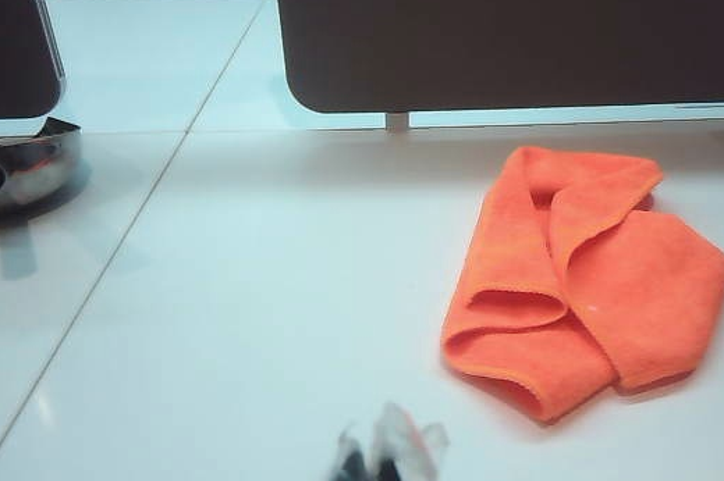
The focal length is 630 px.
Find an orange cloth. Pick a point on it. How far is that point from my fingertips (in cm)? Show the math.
Where the fingertips would meet: at (367, 479), depth ≈ 9.5 cm
Orange cloth: at (586, 294), depth ≈ 36.5 cm
Forward = object depth - fingertip depth = 36.5 - 9.5 = 27.0 cm
Right of the fingertips ≈ 10.0 cm
Down from the fingertips ≈ 0.1 cm
Distance = √(forward² + right² + down²) = √(27.0² + 10.0² + 0.1²) = 28.8 cm
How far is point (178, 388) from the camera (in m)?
0.317
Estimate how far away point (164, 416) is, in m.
0.301
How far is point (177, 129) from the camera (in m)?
0.612
